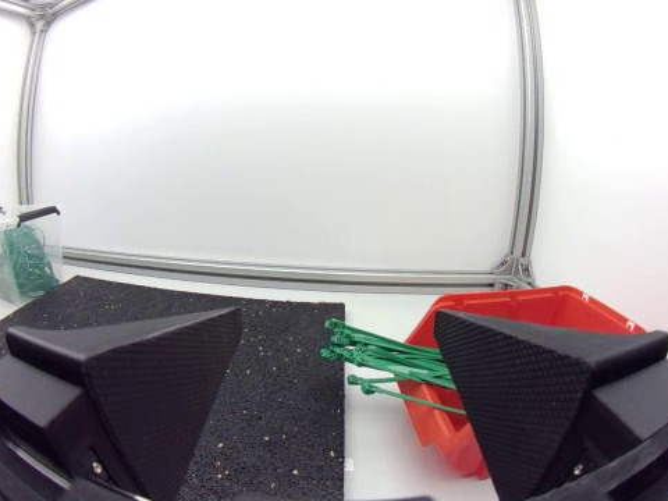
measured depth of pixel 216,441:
23.6 cm
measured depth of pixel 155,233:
64.7 cm
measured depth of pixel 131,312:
43.7 cm
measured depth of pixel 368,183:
60.5 cm
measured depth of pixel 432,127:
56.8 cm
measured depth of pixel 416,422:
22.8 cm
